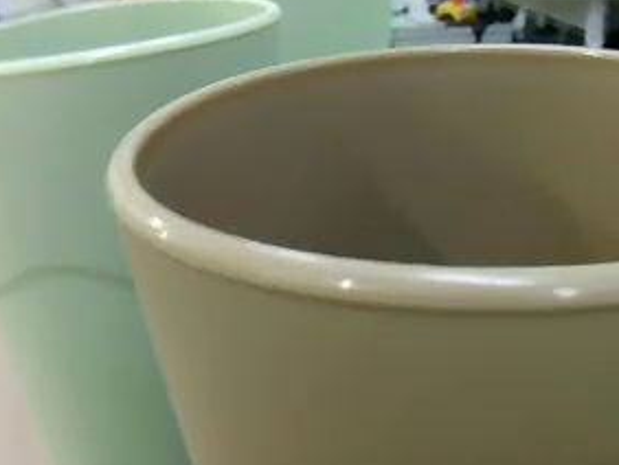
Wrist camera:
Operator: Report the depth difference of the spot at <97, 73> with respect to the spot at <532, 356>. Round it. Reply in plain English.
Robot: 9 cm farther.
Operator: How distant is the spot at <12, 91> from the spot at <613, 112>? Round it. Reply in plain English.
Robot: It comes to 11 cm.
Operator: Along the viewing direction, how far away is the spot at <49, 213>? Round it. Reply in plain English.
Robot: Estimated at 15 cm.
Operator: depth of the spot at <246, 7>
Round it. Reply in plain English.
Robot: Its depth is about 19 cm.
